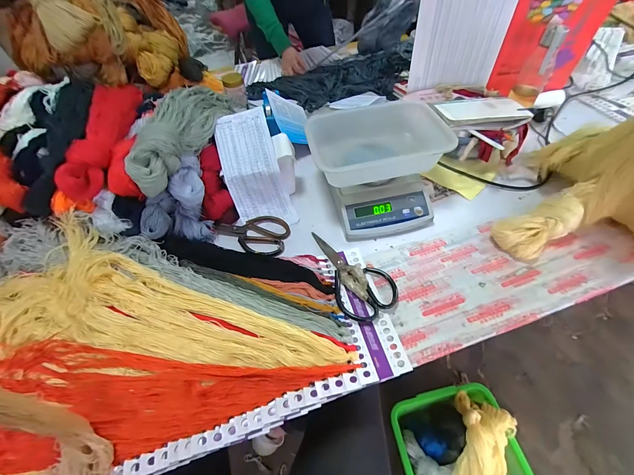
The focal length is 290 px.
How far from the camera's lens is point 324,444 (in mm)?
502

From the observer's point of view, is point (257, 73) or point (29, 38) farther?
point (257, 73)

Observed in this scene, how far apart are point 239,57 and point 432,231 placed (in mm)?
2295

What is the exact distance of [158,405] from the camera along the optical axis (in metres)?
0.393

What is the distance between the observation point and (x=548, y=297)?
1.635 feet

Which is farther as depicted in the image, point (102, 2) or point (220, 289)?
point (102, 2)

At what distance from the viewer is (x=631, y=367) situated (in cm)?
99.2

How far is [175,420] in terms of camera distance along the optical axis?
1.297ft

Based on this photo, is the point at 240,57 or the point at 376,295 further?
the point at 240,57

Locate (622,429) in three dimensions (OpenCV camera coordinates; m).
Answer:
(0.939, 0.591, 0.882)

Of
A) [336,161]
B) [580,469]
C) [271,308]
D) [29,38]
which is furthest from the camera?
[580,469]

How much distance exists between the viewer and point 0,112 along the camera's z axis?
1.676ft

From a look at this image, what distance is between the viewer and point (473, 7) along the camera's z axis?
67.1 centimetres

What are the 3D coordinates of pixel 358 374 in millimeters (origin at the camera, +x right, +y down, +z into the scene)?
(63, 208, 435)

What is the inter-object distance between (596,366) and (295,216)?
3.905 ft

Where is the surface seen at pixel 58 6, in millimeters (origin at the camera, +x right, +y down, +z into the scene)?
(-564, -505, 626)

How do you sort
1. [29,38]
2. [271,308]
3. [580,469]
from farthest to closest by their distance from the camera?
[580,469]
[29,38]
[271,308]

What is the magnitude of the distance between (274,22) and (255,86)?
9.78 inches

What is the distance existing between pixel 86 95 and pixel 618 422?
1.668 metres

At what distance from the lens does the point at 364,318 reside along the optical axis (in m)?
0.497

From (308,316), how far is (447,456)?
2.218ft

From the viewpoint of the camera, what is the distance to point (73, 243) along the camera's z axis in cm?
48.5

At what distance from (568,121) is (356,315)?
86.3 cm
